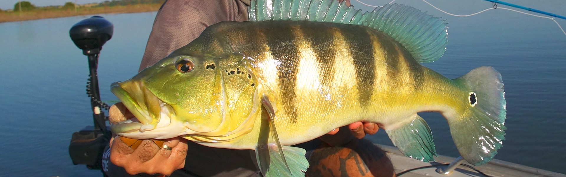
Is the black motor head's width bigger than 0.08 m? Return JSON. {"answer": true}
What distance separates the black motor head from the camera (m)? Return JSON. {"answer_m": 1.9}
